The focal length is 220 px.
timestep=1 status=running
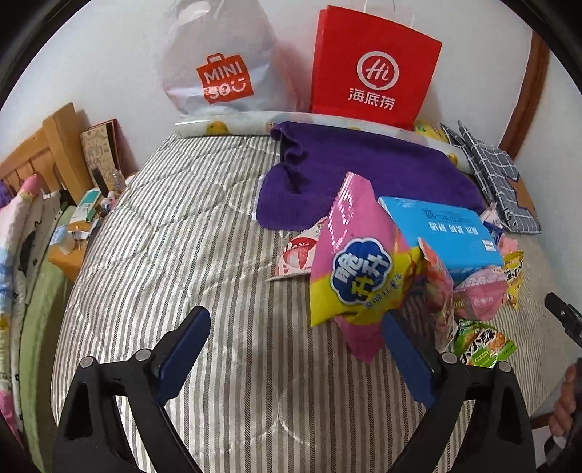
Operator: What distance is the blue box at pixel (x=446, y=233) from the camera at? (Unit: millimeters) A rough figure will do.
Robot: about 179 millimetres
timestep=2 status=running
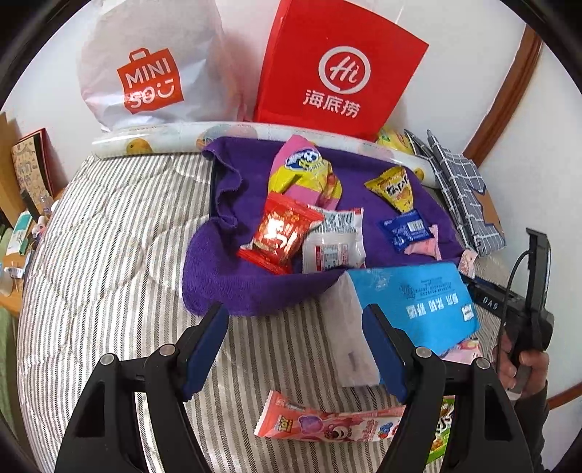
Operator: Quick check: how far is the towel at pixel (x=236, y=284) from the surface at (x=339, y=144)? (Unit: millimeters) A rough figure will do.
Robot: about 273 millimetres
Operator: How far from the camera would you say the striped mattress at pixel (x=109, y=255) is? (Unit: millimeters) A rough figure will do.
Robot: about 167 millimetres
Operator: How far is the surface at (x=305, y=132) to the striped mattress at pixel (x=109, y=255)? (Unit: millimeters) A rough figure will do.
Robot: about 299 millimetres
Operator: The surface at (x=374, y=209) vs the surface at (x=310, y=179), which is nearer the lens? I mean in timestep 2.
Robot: the surface at (x=310, y=179)
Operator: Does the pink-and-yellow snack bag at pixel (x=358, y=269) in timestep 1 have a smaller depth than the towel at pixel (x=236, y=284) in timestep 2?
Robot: yes
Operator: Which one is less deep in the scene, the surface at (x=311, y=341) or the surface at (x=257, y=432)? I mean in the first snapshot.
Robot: the surface at (x=257, y=432)
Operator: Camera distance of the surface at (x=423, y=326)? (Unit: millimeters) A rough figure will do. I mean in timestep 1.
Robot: about 182 millimetres
